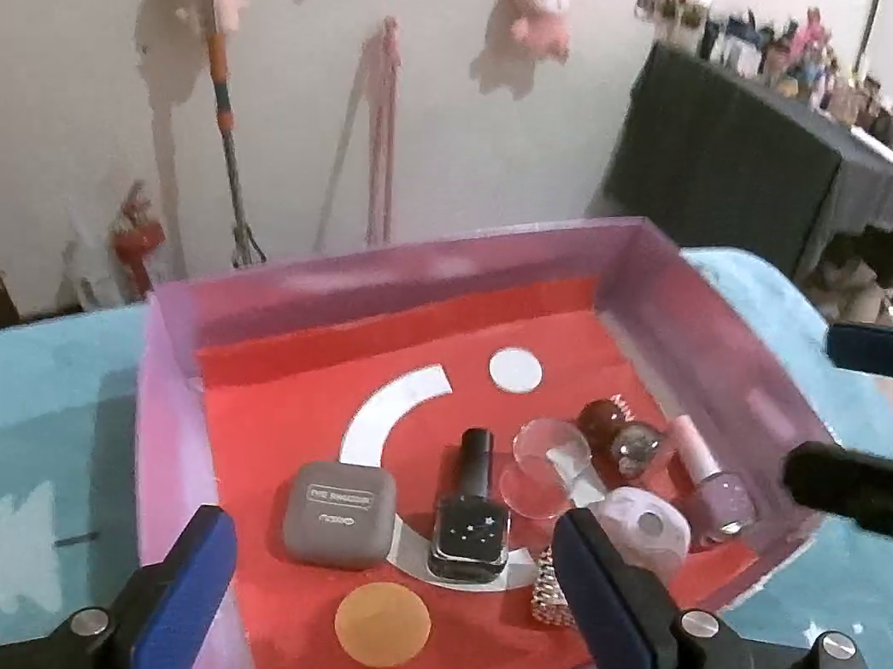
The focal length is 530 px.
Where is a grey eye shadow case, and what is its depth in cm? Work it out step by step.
Location: (334, 513)
Endpoints: (285, 508), (397, 522)
Size in pixels = sqrt((397 - 285)^2 + (522 - 508)^2) = 113 px
Physical size: about 5.0 cm
Depth = focal length * physical size / size in pixels = 530 * 5.0 / 113 = 23.5 cm
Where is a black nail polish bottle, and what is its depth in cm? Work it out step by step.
Location: (469, 517)
Endpoints: (439, 500), (507, 509)
Size in pixels = sqrt((507 - 439)^2 + (509 - 500)^2) = 69 px
Physical size: about 3.1 cm
Depth = focal length * physical size / size in pixels = 530 * 3.1 / 69 = 23.8 cm
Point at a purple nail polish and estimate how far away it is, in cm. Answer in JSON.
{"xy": [717, 491], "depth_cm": 23.4}
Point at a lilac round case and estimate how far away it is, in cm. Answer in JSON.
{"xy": [644, 530], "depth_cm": 21.5}
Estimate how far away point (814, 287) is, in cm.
161.5
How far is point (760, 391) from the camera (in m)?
0.248
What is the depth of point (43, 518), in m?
0.225
